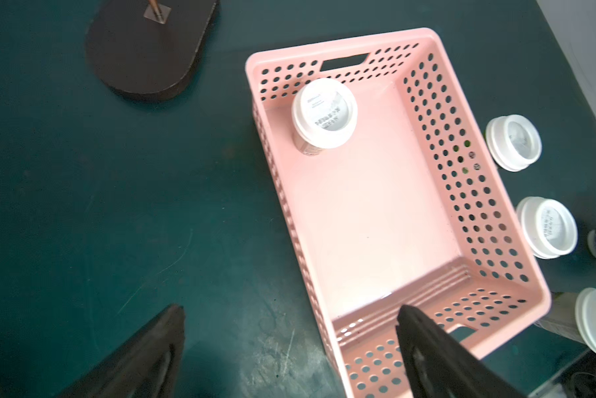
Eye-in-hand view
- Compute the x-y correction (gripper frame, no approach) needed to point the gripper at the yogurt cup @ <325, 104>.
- right: 3.6 cm, up: 5.9 cm
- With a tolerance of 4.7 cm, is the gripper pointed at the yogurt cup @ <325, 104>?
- no
